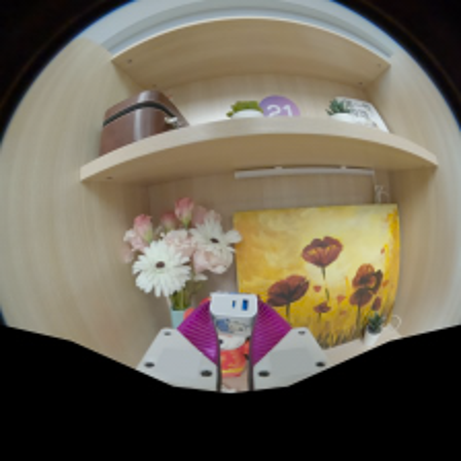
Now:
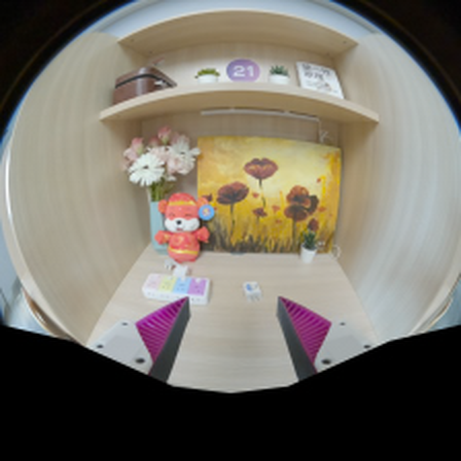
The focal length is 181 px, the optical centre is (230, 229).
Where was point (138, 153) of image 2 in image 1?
[147, 240]
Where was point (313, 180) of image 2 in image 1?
[378, 252]
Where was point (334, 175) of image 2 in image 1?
[395, 240]
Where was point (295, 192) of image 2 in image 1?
[361, 273]
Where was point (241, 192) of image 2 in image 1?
[300, 287]
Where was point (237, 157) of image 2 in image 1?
[292, 240]
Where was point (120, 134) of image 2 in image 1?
[115, 206]
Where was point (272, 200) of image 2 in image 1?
[337, 290]
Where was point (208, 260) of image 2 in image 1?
hidden
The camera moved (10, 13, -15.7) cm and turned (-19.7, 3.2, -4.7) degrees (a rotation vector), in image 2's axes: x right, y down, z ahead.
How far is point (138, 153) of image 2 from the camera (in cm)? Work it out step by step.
Match in image 1: (147, 240)
Lens distortion: too large to triangulate
Estimated depth: about 47.0 cm
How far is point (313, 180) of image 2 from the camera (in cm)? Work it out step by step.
Match in image 1: (378, 252)
Lens distortion: too large to triangulate
Estimated depth: about 54.2 cm
